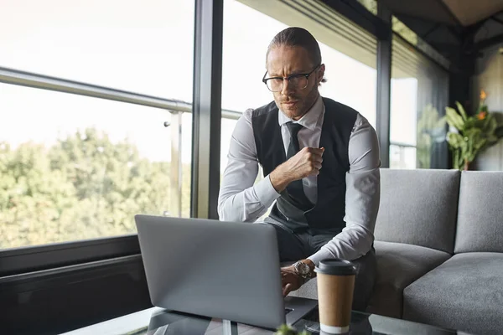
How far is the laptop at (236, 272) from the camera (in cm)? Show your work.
Endpoints: (148, 290), (316, 303)
True size: about 36.7 cm
Size in pixels = sqrt((316 - 148)^2 + (303 - 290)^2) = 169 px
Focal length: about 470 px
Depth = focal length * true size / size in pixels = 470 * 36.7 / 169 = 102.1 cm
